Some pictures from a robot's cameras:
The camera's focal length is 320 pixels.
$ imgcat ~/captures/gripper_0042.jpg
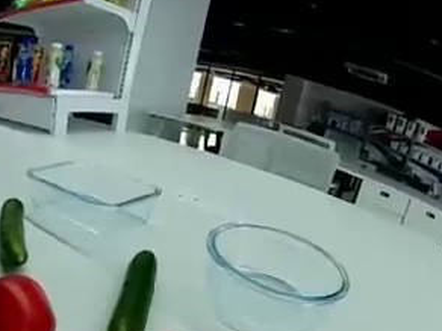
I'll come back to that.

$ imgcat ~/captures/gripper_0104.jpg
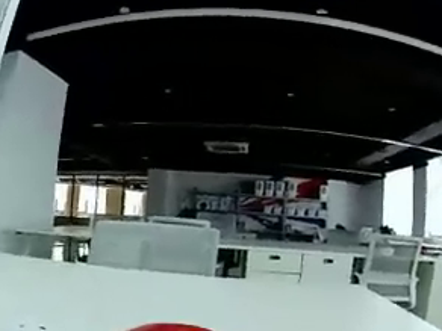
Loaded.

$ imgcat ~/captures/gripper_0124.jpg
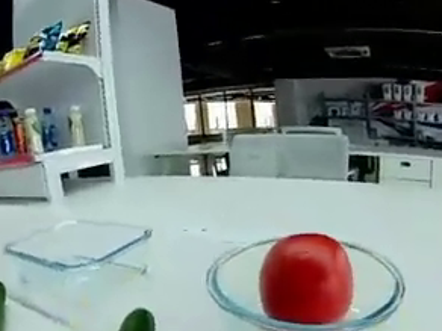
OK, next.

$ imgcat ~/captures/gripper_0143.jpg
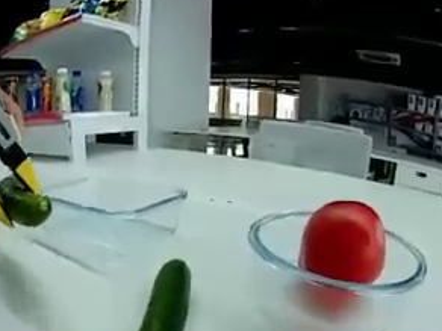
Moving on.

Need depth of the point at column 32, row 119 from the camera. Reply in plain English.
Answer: Its depth is about 1.05 m.
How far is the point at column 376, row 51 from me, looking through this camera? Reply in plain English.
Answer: The depth is 5.23 m.
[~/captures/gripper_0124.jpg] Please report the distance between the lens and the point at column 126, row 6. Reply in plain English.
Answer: 2.90 m or so.
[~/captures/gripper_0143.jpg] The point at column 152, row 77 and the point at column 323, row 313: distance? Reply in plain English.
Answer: 2.87 m
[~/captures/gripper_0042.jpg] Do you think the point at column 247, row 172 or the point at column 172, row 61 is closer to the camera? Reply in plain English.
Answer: The point at column 247, row 172 is nearer the lens.
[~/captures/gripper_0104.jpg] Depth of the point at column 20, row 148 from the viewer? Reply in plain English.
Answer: 2.61 m, roughly.
